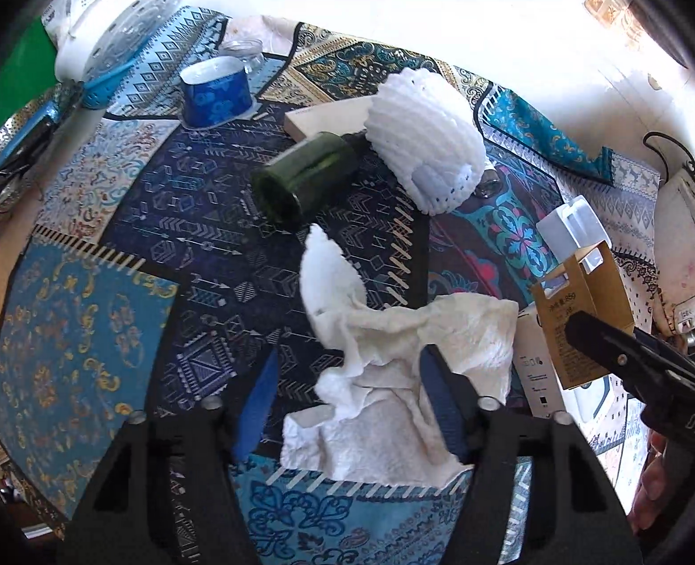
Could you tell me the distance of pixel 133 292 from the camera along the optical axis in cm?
12.1

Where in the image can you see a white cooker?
(678, 242)

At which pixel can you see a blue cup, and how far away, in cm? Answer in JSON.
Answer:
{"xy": [215, 92], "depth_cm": 15.7}

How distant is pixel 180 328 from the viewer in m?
0.121

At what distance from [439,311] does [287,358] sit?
7.8cm

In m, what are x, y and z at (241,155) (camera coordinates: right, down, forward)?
(-0.077, -0.091, 0.171)

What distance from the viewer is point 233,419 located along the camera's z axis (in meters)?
0.068

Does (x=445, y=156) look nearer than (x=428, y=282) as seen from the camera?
Yes

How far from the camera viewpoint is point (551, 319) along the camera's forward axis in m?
0.118

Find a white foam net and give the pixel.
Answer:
[424,141]

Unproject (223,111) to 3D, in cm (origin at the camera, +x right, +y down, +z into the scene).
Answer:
(-10.2, -14.0, 17.5)

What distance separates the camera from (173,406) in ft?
0.346

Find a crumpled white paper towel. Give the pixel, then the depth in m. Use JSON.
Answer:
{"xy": [393, 350], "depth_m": 0.127}

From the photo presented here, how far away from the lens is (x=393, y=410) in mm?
124

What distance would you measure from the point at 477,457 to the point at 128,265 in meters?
0.190

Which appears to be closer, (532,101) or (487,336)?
(487,336)

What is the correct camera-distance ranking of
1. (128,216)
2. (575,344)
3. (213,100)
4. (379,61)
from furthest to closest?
(379,61)
(213,100)
(128,216)
(575,344)

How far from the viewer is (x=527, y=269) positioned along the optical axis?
18.4 centimetres

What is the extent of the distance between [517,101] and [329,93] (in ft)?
0.778

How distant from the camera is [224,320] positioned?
0.128m

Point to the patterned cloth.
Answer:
(104,331)
